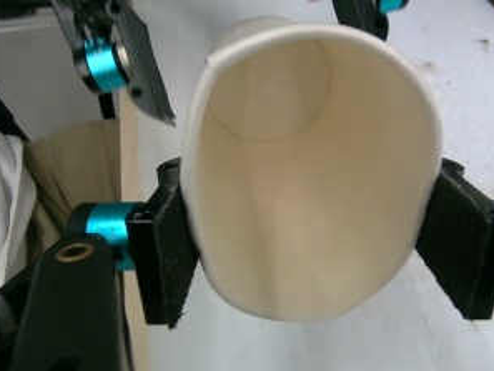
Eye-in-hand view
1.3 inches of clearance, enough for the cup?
No.
